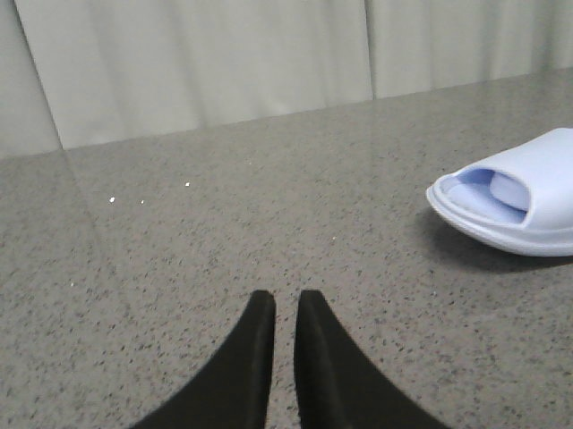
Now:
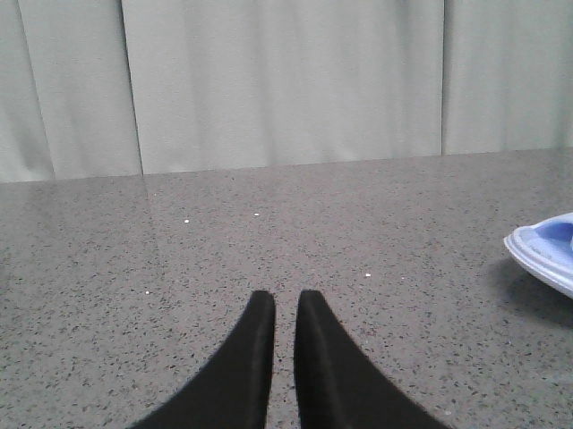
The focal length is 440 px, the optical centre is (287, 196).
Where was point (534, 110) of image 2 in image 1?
[459, 45]
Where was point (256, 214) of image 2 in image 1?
[187, 184]
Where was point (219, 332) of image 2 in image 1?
[150, 320]
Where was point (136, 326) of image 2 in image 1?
[61, 323]
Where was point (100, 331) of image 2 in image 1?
[22, 333]
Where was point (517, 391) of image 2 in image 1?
[441, 341]
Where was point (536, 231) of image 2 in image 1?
[458, 177]
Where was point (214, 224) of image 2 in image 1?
[142, 200]
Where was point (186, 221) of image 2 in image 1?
[112, 199]
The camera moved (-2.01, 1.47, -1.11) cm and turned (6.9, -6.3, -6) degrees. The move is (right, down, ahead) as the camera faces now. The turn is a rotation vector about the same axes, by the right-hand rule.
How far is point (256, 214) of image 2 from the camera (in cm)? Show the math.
In image 1: (187, 184)
Lens distortion: small
Corrected for the turn = (187, 184) rotated by (-6.9, 6.3, 6) degrees = (236, 229)
Disparity in x = 236 − 256 = -20 px
Pixels from centre = 236 − 287 = -51 px
Depth = (focal length × move right − pixels from centre × move ahead) ÷ disparity = (440 × (-2.01) − (-51) × (-1.11)) ÷ (-20) = (-884.4 − 56.61) ÷ (-20) = -941.01 ÷ (-20) = 47.1 cm
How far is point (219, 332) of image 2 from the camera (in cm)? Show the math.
In image 1: (150, 320)
Lens distortion: small
Corrected for the turn = (150, 320) rotated by (-6.9, 6.3, 6) degrees = (182, 362)
Disparity in x = 182 − 219 = -37 px
Pixels from centre = 182 − 287 = -105 px
Depth = (focal length × move right − pixels from centre × move ahead) ÷ disparity = (440 × (-2.01) − (-105) × (-1.11)) ÷ (-37) = (-884.4 − 116.55) ÷ (-37) = -1000.95 ÷ (-37) = 27.1 cm
